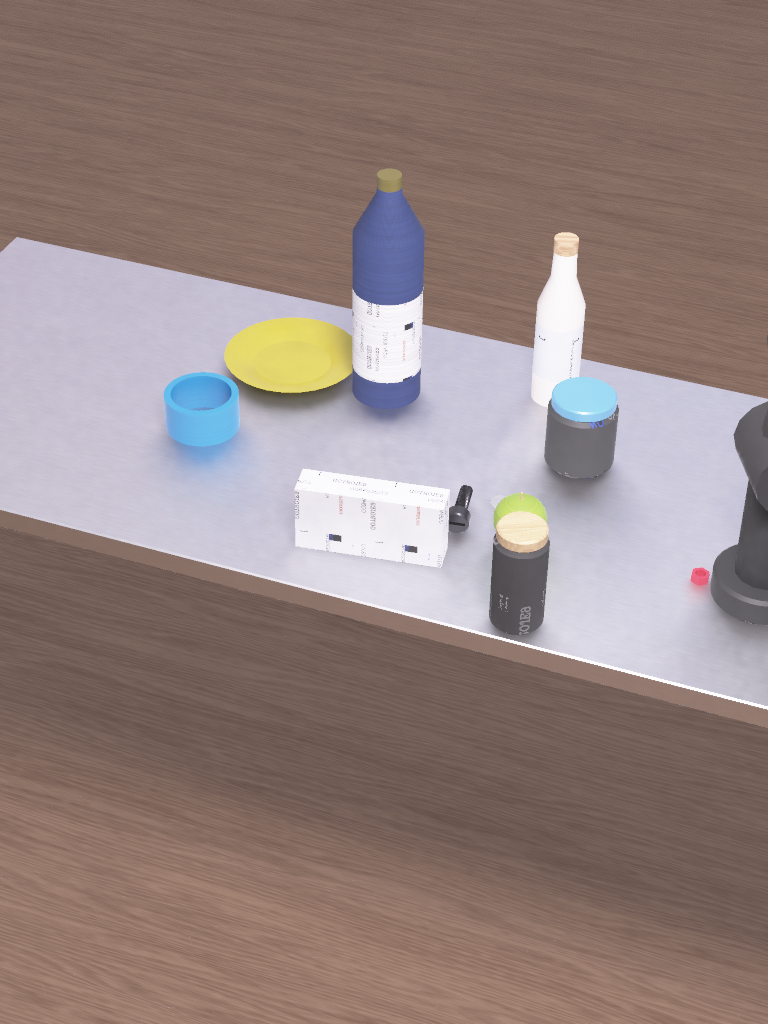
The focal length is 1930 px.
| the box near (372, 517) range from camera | 218 cm |
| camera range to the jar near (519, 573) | 206 cm |
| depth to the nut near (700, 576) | 220 cm |
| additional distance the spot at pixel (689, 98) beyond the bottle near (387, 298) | 263 cm |
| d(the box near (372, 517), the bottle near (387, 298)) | 32 cm |
